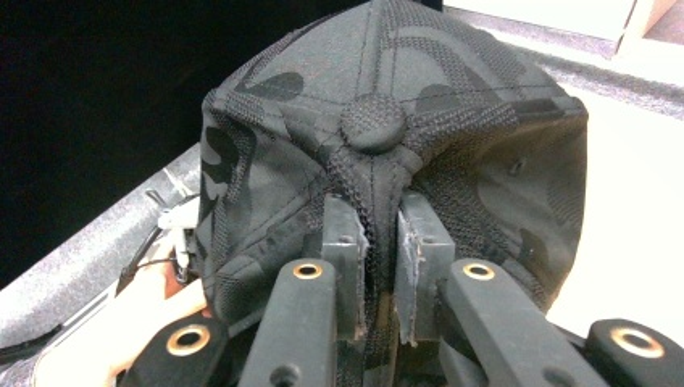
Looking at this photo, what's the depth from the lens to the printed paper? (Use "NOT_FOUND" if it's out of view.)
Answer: NOT_FOUND
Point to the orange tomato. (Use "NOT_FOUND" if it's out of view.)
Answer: NOT_FOUND
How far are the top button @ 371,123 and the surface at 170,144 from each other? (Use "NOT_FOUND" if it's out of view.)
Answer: I get 57 in.
